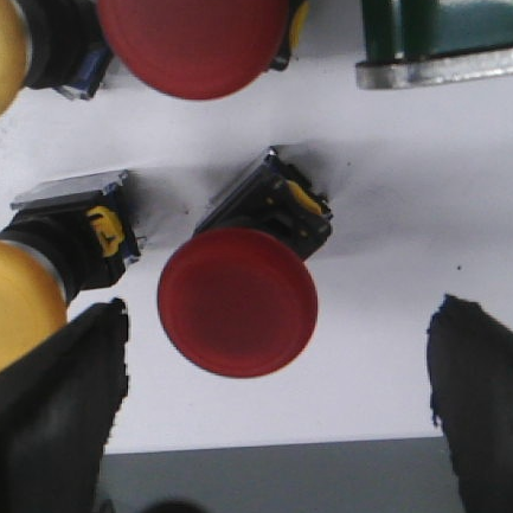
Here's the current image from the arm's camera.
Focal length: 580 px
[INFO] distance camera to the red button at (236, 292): 5.2 in
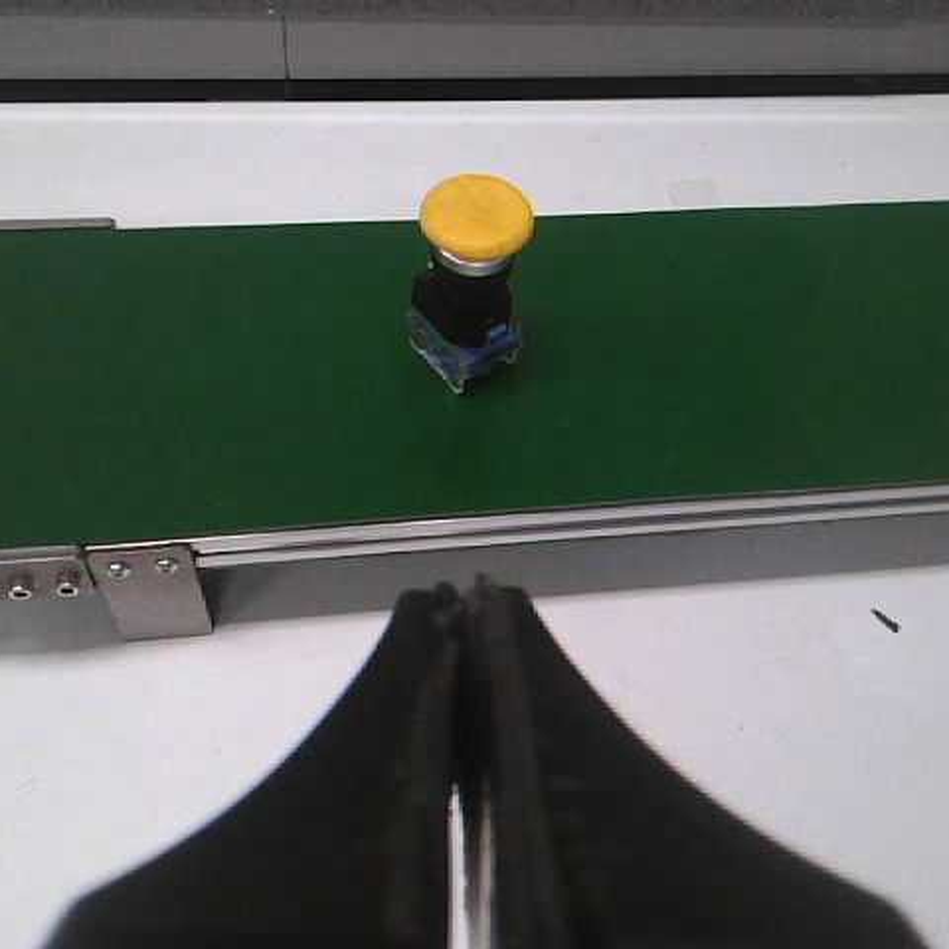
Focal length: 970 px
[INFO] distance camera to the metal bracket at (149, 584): 13.3 in
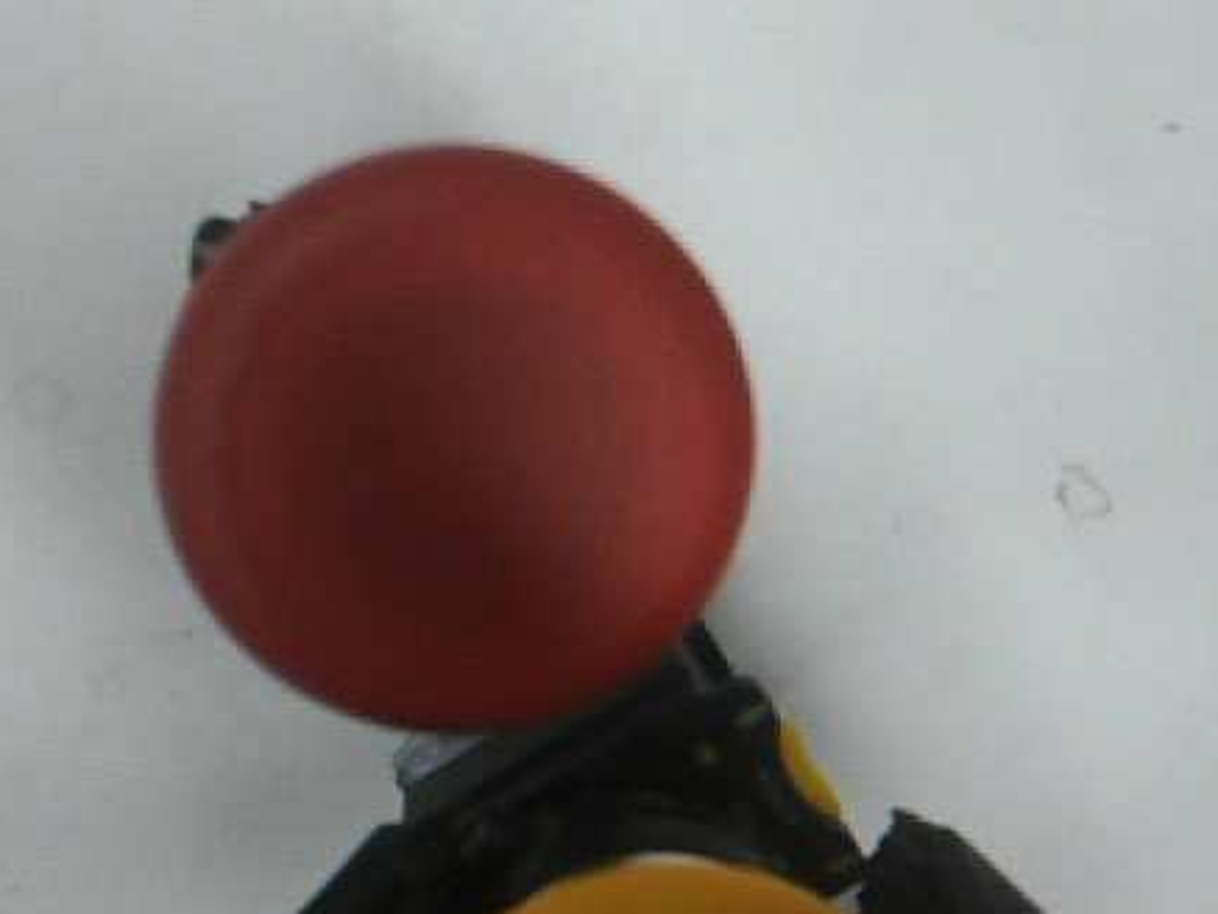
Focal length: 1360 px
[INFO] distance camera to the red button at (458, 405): 3.3 in
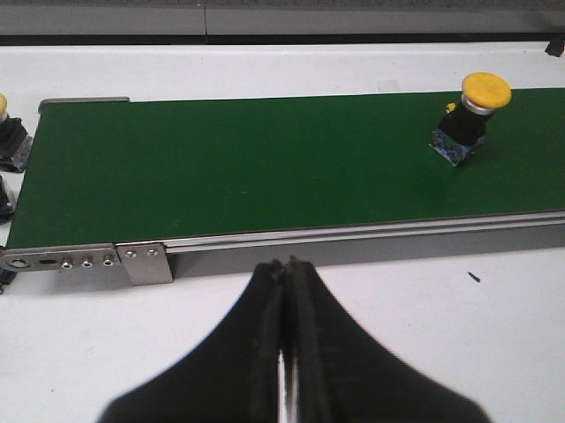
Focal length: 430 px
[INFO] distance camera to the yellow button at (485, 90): 13.1 in
